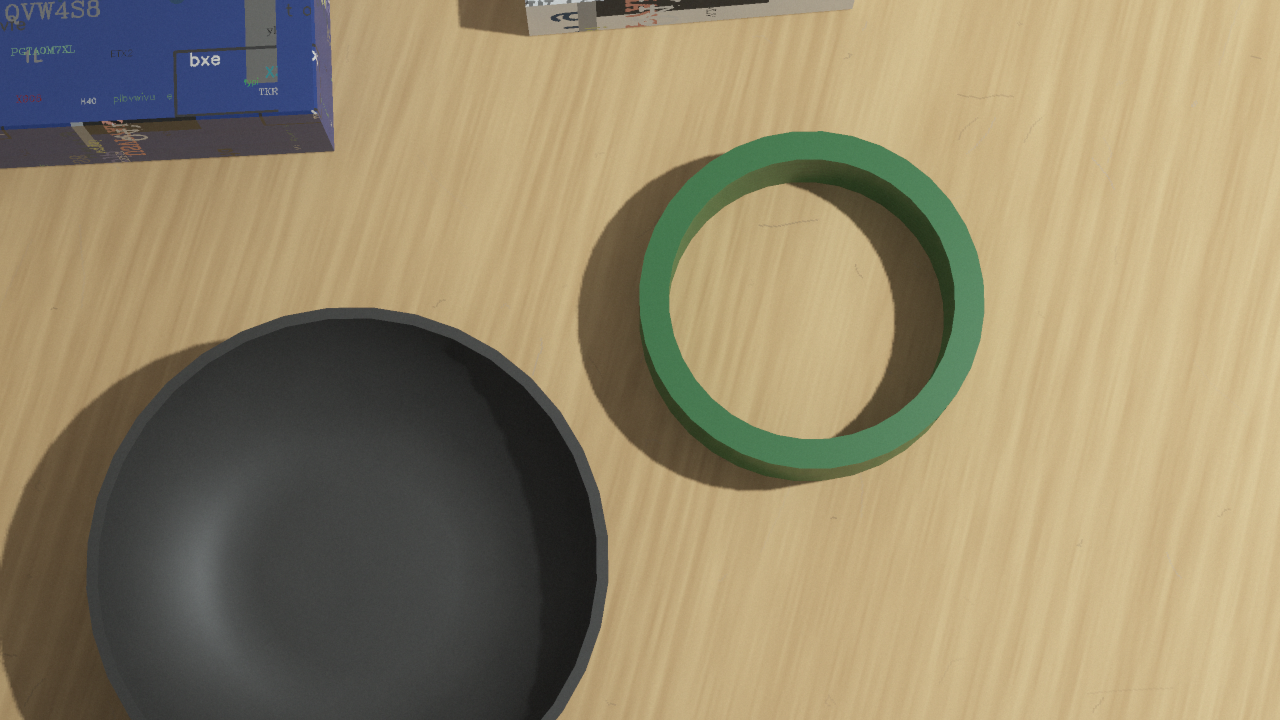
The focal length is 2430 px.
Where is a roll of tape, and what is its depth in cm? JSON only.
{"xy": [853, 174], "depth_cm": 66.0}
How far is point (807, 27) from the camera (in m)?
0.685
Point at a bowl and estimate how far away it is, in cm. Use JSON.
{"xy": [348, 533], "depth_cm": 65.4}
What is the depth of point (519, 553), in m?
0.650
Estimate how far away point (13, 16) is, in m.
0.645
